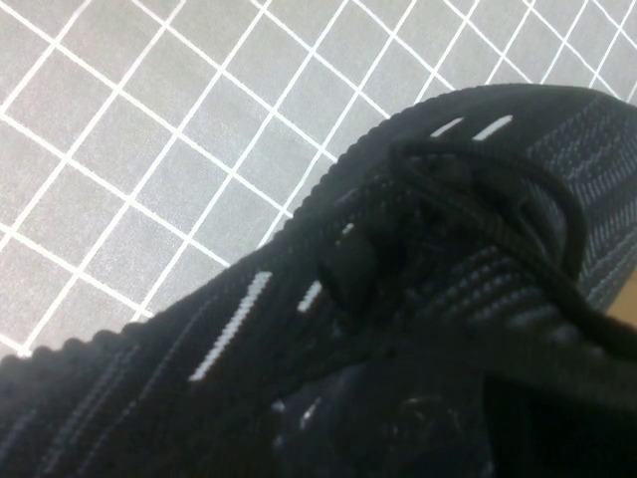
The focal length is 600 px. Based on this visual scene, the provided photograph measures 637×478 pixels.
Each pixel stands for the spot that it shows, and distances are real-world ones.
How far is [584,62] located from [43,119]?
1.268ft

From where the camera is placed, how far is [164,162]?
1.123 feet

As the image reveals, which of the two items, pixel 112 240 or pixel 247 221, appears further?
pixel 247 221

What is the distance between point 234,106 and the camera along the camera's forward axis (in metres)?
0.36

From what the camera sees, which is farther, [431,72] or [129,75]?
[431,72]

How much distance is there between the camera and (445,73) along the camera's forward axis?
418mm

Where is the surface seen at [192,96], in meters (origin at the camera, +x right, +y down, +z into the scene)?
(-0.068, -0.087, 0.350)

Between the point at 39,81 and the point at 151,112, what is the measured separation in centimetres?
5.8

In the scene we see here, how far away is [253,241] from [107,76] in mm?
122

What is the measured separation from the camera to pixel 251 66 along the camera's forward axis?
365 millimetres

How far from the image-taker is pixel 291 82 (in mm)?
375

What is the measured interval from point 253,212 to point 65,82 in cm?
12.4

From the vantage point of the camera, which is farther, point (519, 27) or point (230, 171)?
point (519, 27)

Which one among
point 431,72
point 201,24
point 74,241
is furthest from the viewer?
point 431,72

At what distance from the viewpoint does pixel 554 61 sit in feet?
1.48

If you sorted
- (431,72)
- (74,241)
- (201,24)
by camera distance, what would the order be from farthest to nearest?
1. (431,72)
2. (201,24)
3. (74,241)

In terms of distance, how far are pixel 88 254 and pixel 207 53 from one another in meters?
0.14

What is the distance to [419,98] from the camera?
0.41 metres

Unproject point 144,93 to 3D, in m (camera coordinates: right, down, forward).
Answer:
(-0.093, -0.086, 0.339)

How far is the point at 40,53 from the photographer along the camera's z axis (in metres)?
0.32

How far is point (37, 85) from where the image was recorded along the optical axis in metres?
0.32

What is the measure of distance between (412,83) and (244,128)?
12.6 cm

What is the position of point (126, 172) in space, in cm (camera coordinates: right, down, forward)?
(-10.2, -4.1, 33.4)
